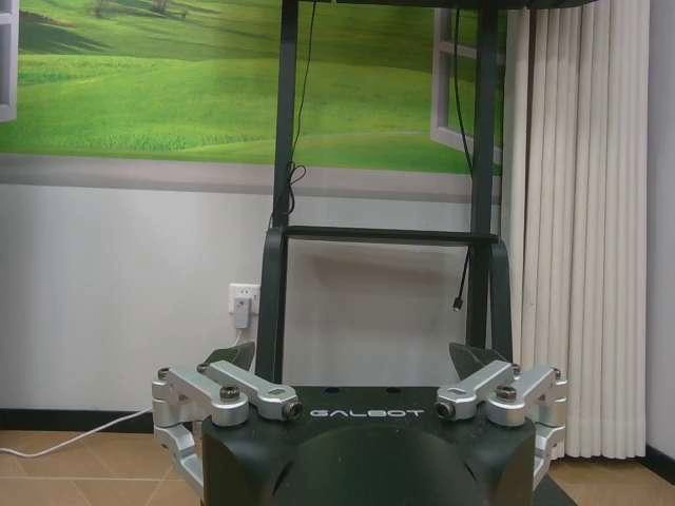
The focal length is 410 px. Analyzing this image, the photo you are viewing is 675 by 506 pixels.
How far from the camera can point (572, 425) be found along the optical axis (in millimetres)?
1030

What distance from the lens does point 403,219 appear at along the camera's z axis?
1.207 m

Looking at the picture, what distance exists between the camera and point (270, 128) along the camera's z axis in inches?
46.53

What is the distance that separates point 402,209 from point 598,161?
52.7 centimetres

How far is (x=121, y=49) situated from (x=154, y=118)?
21.8 cm

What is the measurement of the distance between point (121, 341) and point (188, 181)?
0.493m

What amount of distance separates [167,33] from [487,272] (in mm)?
1111

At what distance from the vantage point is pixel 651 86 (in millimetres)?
1114

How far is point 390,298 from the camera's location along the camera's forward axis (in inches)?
47.57

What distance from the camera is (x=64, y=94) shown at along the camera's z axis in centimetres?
115.4

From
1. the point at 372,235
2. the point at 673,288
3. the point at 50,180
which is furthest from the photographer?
the point at 50,180

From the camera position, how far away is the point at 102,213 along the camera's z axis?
1.164m

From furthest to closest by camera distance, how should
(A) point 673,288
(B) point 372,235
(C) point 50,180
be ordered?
(C) point 50,180, (A) point 673,288, (B) point 372,235

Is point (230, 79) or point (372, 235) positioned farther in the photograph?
point (230, 79)

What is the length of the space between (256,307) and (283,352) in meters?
0.149

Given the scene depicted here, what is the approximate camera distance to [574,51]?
108.3cm

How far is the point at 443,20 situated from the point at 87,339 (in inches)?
54.67

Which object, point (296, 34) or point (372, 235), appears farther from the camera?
point (296, 34)

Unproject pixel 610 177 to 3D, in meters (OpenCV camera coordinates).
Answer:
(0.734, -0.210, 1.080)

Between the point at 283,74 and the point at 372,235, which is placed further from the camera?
the point at 283,74

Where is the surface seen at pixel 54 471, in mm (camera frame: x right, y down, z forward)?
(-652, 505, 962)

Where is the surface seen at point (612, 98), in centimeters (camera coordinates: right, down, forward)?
(74.2, -42.0, 108.2)

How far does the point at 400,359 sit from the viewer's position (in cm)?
121.2
